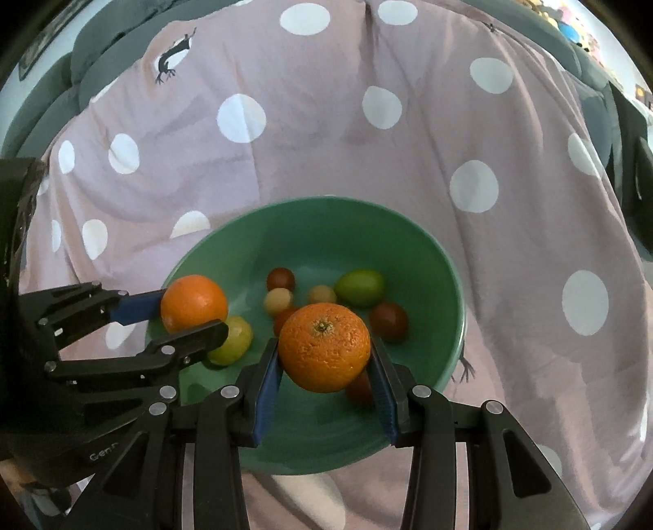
Width of the green oval fruit at (x=361, y=288) please.
a: 1.7 in
b: 0.5 in
c: 0.2 in
d: 0.9 in
a
Give me the range from the camera to the green bowl at (x=323, y=238).
a: 14.2 in
b: 9.0 in
c: 22.2 in
d: 34.8 in
b
